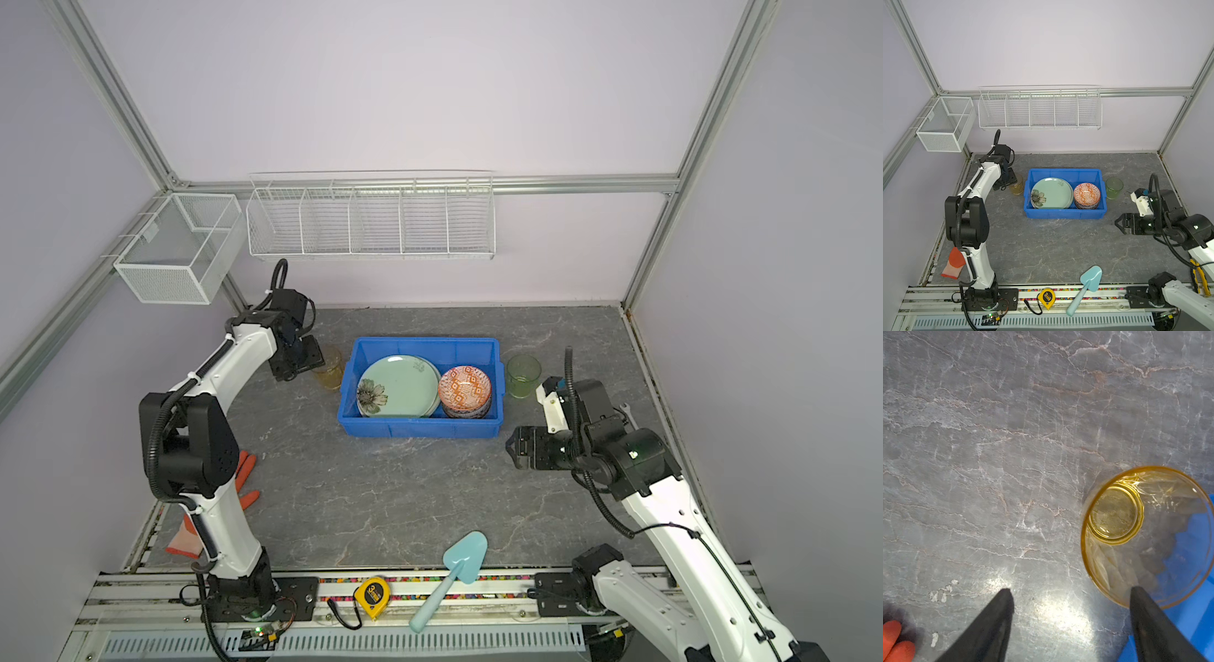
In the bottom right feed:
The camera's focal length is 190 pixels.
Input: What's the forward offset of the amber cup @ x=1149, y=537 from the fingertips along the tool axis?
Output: ~95 mm
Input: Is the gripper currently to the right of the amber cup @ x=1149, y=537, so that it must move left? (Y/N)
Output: N
